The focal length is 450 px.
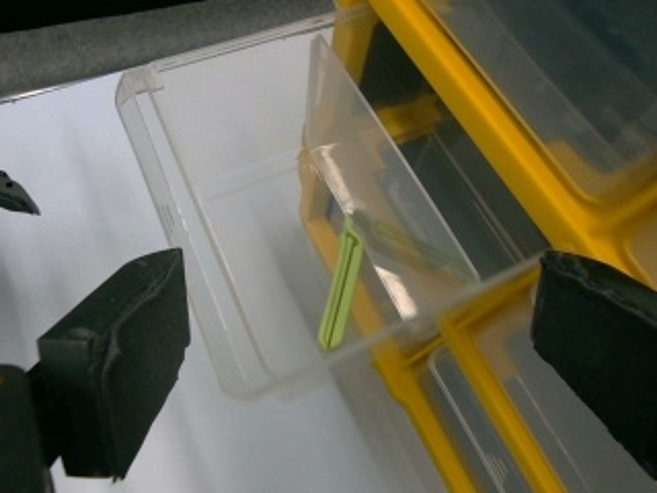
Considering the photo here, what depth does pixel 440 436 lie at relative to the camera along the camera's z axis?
275 mm

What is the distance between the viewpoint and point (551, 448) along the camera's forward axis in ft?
0.590

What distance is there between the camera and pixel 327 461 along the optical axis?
28.4 centimetres

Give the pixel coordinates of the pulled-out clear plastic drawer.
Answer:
[226,206]

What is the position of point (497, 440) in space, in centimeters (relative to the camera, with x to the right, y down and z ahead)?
(7.6, 8.7, 20.0)

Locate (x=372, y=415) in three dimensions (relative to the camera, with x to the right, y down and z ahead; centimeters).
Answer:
(2.9, 11.4, 30.0)

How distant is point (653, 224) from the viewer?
11.6 centimetres

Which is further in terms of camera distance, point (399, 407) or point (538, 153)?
point (399, 407)

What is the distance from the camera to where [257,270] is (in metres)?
0.336

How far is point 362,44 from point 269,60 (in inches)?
1.73

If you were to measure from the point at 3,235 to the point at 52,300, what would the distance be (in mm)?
68

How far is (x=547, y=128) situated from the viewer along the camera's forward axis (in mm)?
133

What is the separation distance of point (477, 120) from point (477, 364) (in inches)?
4.35

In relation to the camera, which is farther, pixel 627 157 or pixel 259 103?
pixel 259 103

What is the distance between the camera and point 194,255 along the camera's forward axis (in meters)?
0.131

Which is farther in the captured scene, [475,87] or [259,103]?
[259,103]

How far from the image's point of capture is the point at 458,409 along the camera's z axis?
0.702 feet

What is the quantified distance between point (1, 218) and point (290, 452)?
272 mm
